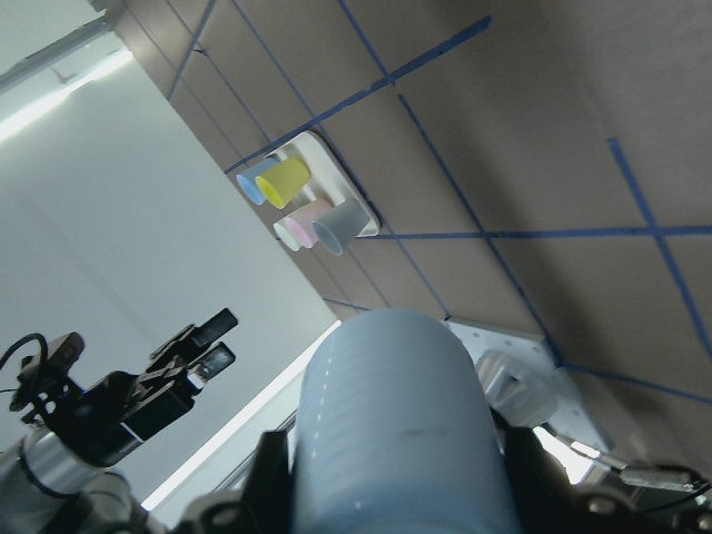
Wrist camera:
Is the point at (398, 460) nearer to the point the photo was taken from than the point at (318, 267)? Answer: Yes
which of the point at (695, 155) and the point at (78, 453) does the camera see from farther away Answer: The point at (78, 453), I'd say.
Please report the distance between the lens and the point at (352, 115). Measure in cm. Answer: Looks like 74.1 cm.
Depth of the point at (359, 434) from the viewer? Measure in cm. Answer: Estimated at 12.3 cm.
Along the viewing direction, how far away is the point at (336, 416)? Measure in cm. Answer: Somewhere near 13.3 cm.
